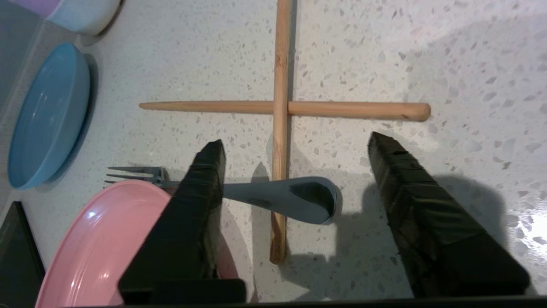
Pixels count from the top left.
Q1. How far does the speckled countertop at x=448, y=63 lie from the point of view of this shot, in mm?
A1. About 122 millimetres.

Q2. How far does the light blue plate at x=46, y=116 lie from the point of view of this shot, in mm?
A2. About 430 millimetres.

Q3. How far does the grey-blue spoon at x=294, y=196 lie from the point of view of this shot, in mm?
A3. About 139 millimetres.

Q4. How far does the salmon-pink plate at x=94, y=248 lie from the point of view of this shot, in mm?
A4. About 236 millimetres.

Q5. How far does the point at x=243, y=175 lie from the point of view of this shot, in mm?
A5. About 176 millimetres.

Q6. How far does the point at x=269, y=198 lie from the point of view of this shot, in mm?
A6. About 146 millimetres.

